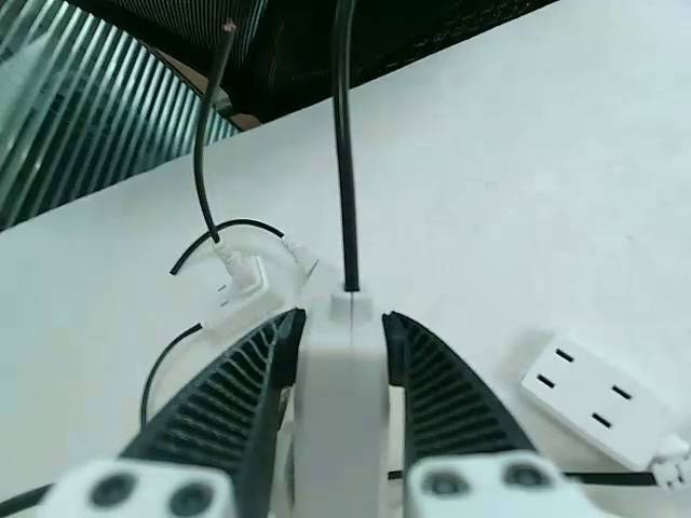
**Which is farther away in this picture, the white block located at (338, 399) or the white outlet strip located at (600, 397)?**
the white outlet strip

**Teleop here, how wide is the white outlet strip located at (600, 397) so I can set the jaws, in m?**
0.029 m

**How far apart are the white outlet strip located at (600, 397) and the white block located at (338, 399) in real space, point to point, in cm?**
11.5 cm

